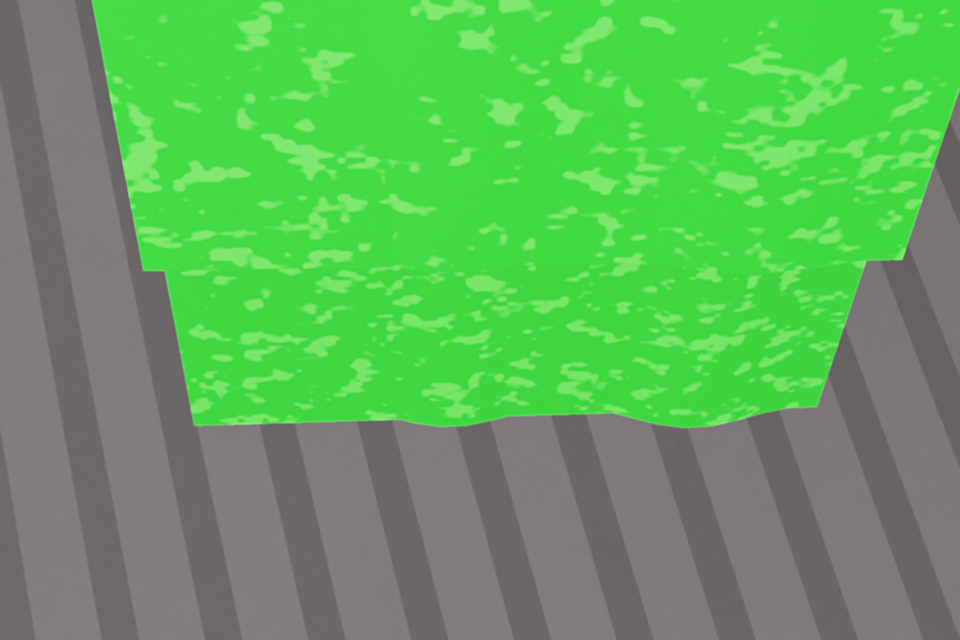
Prompt: Distance of the point at (956, 140) from the lens? Tell me briefly.
Response: Maybe 86.8 cm.

Prompt: Judging from the image, how far is the point at (157, 285) from the point at (589, 27)? Answer in a sentence.
Response: I get 41.4 cm.

Prompt: What depth does the camera see the point at (589, 27) at? Tell me briefly.
Response: About 44.2 cm from the camera.

Prompt: the point at (671, 8) or the point at (622, 233) nearer to camera
Answer in a sentence.
Response: I'd say the point at (671, 8).

Prompt: Which one's nearer, the point at (76, 217) or the point at (802, 126)? Tell me briefly.
Response: Looks like the point at (802, 126).

